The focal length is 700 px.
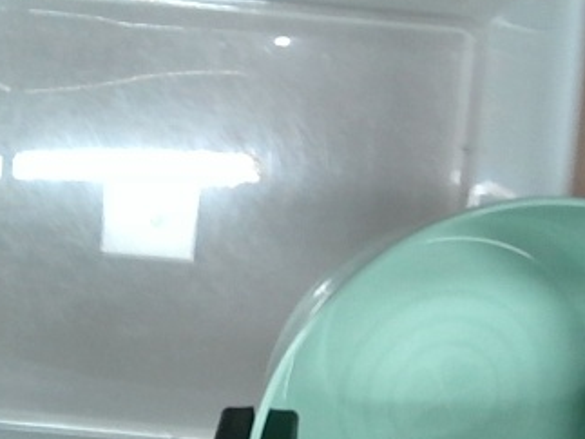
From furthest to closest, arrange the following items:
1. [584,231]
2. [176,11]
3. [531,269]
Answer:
1. [176,11]
2. [531,269]
3. [584,231]

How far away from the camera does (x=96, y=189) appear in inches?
13.50

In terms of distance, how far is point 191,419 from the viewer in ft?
1.142

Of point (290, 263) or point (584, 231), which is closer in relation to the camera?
point (584, 231)

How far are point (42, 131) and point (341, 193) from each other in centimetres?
14.8

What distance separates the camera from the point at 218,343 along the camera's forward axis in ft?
1.135

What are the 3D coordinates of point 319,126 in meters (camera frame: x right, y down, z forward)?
(0.013, -0.045, 0.341)

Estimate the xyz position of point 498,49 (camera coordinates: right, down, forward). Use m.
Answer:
(0.096, -0.079, 0.324)

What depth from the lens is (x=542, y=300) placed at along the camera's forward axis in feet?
0.620

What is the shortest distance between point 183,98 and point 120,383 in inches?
5.63

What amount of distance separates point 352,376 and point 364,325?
0.59 inches

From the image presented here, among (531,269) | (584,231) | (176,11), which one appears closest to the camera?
(584,231)

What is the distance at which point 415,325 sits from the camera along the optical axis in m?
0.191

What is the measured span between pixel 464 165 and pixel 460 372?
16.5cm

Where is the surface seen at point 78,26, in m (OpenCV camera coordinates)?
(-0.103, -0.093, 0.339)

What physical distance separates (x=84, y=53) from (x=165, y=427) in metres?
0.187

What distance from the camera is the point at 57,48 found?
0.340 m

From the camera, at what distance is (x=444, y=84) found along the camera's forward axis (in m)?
0.339

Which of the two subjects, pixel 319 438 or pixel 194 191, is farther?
pixel 194 191

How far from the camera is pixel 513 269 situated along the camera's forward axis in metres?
0.187

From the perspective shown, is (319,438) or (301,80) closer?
(319,438)

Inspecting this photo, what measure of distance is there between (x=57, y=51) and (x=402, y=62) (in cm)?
16.8

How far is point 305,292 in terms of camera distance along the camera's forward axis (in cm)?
34.4
